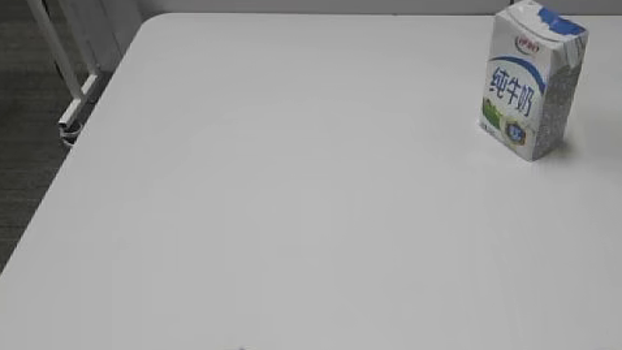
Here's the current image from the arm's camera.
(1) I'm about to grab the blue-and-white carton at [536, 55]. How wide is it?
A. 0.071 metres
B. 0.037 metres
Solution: A. 0.071 metres
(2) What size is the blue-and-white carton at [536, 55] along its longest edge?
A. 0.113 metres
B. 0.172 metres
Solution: A. 0.113 metres
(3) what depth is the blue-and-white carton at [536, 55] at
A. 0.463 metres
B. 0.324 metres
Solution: A. 0.463 metres
